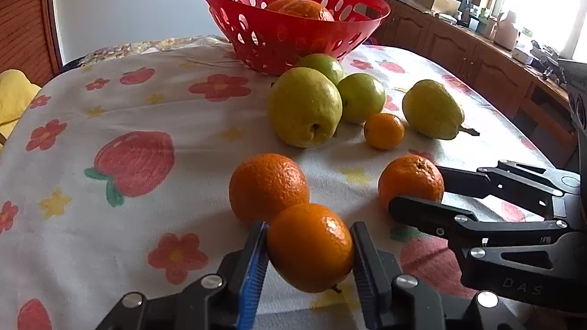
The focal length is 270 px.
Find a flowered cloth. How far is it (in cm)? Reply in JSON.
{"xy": [105, 194], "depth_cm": 15.3}
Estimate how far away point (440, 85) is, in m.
0.25
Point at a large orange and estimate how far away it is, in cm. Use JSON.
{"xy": [310, 244], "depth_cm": 9.7}
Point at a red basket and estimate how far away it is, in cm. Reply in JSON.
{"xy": [268, 40], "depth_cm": 25.4}
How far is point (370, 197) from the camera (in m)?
0.19
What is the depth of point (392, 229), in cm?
17.4
